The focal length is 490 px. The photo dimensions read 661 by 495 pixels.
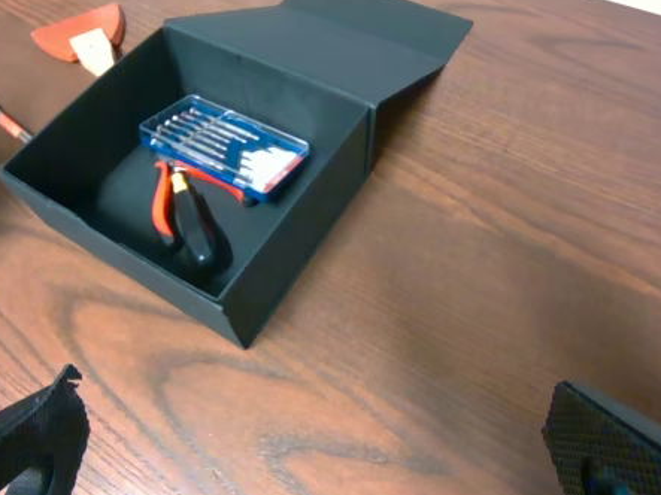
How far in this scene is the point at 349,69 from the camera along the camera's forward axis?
0.393 m

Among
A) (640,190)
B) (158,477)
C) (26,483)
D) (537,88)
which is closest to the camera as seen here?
(26,483)

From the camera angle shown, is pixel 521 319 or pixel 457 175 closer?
pixel 521 319

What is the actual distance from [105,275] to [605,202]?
15.83 inches

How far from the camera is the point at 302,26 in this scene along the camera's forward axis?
1.552ft

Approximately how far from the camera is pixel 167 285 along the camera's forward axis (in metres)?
0.303

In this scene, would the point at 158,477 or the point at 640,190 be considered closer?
the point at 158,477

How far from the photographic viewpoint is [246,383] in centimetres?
32.6

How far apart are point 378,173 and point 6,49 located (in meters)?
0.422

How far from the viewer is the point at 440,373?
330 mm

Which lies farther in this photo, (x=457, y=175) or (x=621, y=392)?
(x=457, y=175)

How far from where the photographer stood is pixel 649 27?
1.672ft

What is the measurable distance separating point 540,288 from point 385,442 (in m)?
0.161

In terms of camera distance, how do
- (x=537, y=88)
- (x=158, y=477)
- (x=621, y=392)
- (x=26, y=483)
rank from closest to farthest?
(x=26, y=483)
(x=158, y=477)
(x=621, y=392)
(x=537, y=88)

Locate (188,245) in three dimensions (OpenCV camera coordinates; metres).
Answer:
(-0.106, -0.002, 0.358)

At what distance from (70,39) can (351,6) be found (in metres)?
0.298

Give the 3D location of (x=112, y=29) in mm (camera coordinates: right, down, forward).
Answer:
(-231, -232, 501)

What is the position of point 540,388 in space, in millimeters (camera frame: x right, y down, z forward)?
(139, 93, 325)

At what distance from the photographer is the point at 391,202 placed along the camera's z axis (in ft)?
1.313

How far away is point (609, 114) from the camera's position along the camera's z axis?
0.449 meters

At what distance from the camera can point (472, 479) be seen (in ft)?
0.976

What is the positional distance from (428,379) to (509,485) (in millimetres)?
77

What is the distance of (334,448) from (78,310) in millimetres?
211
